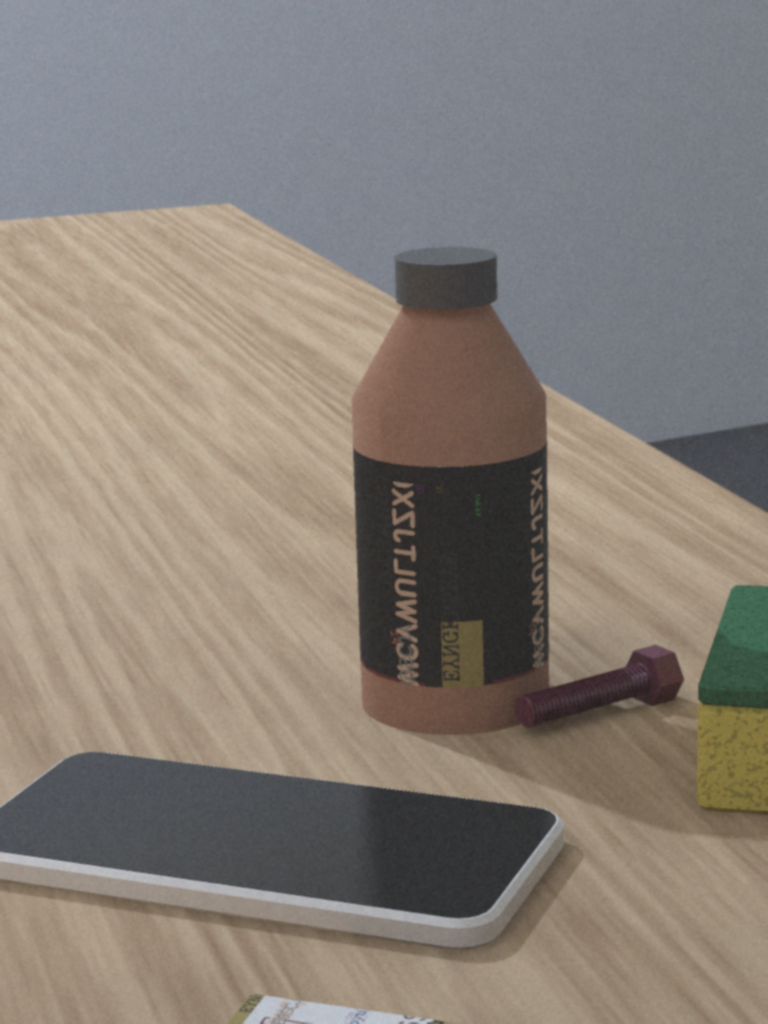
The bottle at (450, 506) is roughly 0.057 metres across.
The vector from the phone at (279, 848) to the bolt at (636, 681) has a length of 0.152 metres.
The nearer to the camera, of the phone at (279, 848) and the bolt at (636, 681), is the phone.
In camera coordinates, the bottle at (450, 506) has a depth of 0.660 metres.
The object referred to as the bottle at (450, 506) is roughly 0.144 metres long.
